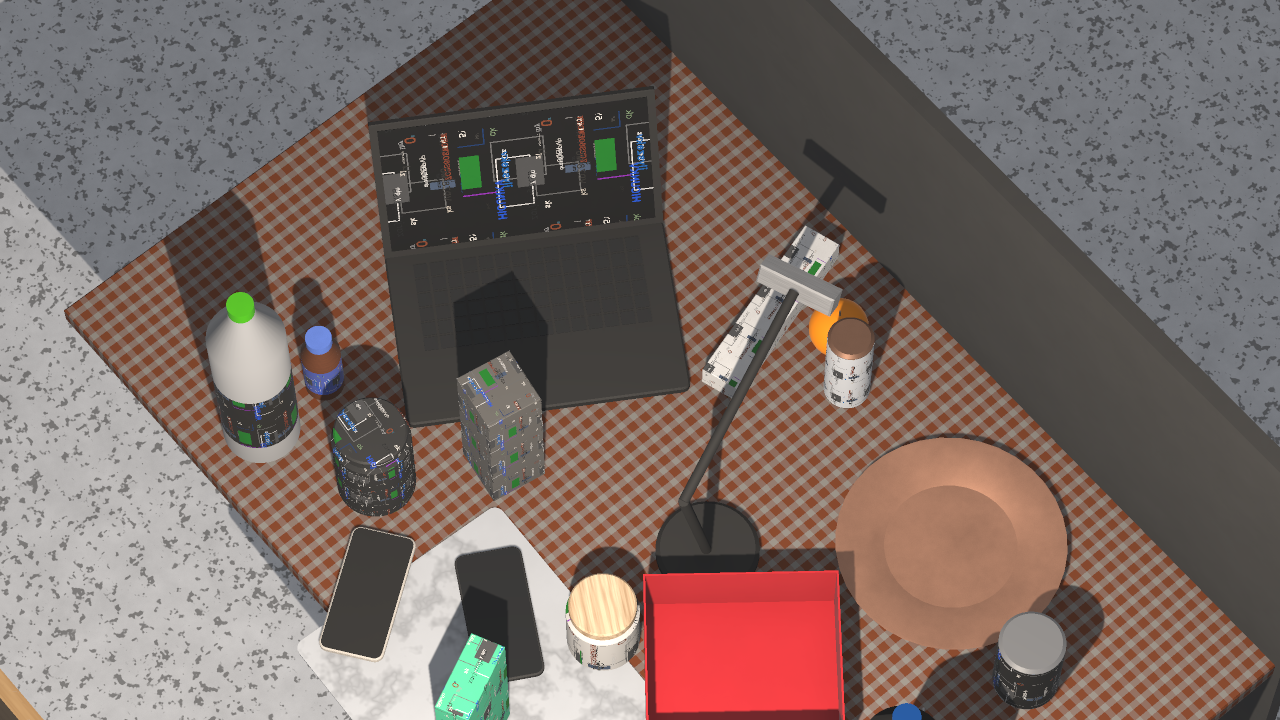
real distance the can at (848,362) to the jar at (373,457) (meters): 0.54
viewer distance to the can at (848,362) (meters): 5.11
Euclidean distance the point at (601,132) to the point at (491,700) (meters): 0.70
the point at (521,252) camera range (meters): 5.30
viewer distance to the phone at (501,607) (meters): 5.10
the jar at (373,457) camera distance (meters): 5.04
